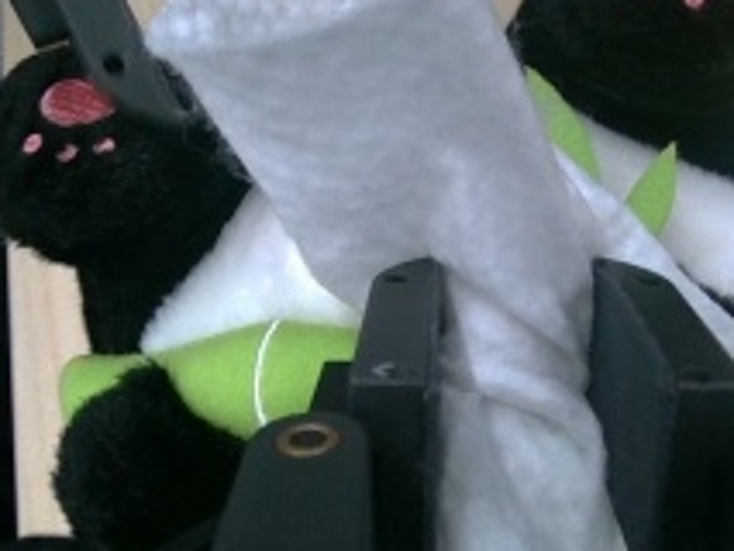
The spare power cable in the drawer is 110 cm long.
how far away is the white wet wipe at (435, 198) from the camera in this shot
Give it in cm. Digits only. 9.4
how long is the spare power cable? The spare power cable is 110 cm long.
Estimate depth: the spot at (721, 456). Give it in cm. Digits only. 6.7
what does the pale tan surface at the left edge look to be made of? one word Wood
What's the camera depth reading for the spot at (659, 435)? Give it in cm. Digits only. 6.9
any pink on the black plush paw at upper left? Yes, pink paw pads.
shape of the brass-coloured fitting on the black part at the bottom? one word Round
